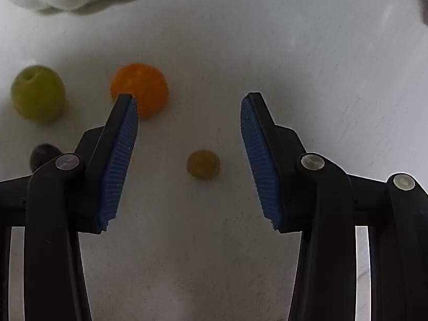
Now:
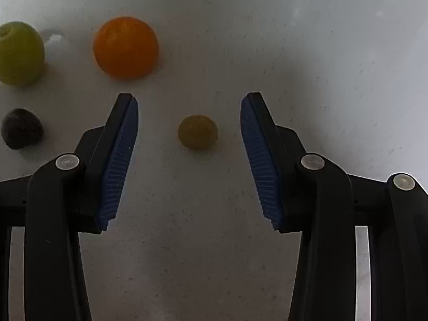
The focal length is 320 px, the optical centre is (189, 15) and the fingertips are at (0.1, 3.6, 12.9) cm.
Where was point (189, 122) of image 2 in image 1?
[196, 156]
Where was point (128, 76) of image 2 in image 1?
[142, 116]
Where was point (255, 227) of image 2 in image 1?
[253, 244]
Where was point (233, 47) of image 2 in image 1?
[233, 87]
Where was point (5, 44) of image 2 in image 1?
[31, 86]
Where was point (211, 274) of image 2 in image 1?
[216, 283]
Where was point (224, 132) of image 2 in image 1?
[226, 164]
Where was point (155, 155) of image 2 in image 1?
[166, 184]
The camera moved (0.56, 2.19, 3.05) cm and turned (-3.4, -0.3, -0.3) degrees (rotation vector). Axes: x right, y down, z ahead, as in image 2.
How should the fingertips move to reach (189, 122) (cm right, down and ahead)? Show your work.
Same point in image 1: (196, 156)
Lens distortion: too large to triangulate
Depth: about 17.8 cm
Right of the camera: about 0.0 cm
Down from the camera: about 6.2 cm
From the fingertips = (right, down, depth) - fingertips = (0.0, 6.2, 17.8) - (0.1, 3.6, 12.9) = (-0.1, 2.6, 4.9) cm
Is that point where the fingertips would close? no
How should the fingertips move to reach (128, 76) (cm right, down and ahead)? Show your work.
Same point in image 1: (142, 116)
Lens distortion: too large to triangulate
Depth: about 21.2 cm
Right of the camera: about -4.1 cm
Down from the camera: about 4.2 cm
From the fingertips = (right, down, depth) - fingertips = (-4.1, 4.2, 21.2) - (0.1, 3.6, 12.9) = (-4.2, 0.6, 8.3) cm
Is that point where the fingertips would close? no
